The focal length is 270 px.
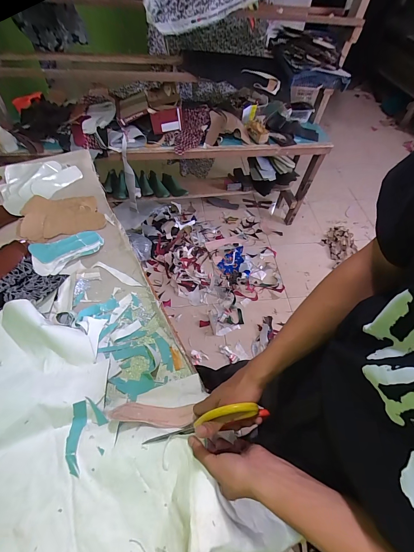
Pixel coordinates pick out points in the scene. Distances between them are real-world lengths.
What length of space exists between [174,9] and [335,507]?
1297mm

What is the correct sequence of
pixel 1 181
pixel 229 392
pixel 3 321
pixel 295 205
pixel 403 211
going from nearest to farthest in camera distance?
pixel 403 211 → pixel 229 392 → pixel 3 321 → pixel 1 181 → pixel 295 205

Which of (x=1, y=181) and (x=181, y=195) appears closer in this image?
(x=1, y=181)

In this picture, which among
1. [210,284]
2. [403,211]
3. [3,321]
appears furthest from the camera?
[210,284]

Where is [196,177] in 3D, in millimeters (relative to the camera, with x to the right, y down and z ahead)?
(-76, -709, 1930)

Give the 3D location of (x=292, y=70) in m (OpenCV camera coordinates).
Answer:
(0.357, -0.865, 1.132)

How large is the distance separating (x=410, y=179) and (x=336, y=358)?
9.19 inches

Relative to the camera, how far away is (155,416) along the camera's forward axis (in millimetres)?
504

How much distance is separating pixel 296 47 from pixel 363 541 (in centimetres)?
147.2

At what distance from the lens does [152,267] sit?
161.9 centimetres

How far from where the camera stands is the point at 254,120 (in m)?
1.328

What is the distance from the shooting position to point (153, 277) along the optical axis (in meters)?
1.578

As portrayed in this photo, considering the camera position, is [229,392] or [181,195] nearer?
[229,392]

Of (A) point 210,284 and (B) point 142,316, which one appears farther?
(A) point 210,284

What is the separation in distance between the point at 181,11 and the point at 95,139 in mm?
537

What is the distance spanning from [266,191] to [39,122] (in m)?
1.252

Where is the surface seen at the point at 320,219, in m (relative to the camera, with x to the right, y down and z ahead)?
(0.854, -0.423, 2.030)

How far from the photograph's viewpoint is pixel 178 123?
1.225 m

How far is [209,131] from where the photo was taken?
1.277m

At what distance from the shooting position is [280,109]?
4.696 feet

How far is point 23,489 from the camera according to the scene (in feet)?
1.479

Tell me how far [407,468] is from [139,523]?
1.361 feet

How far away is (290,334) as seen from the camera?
40.2 centimetres
